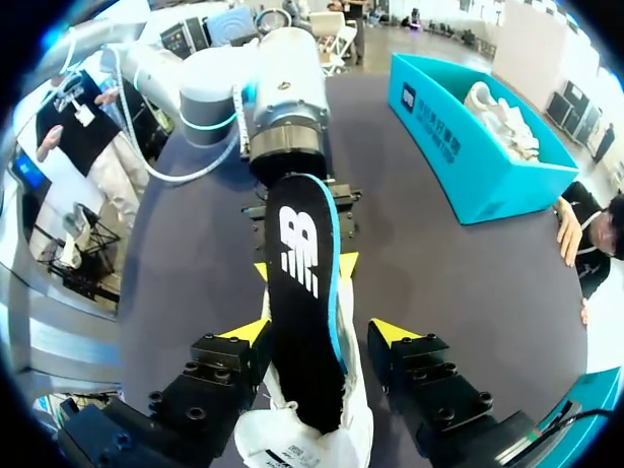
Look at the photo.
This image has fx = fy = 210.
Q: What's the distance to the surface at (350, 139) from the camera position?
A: 38.0 cm
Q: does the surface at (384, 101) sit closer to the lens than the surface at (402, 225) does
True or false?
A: False
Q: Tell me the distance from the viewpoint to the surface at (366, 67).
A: 230.5 cm
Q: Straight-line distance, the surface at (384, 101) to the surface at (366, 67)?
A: 283.4 cm
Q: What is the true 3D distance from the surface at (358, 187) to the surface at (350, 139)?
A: 12.4 cm
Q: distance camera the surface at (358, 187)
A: 32.2 cm
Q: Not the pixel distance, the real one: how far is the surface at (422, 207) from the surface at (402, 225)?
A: 5.0 cm
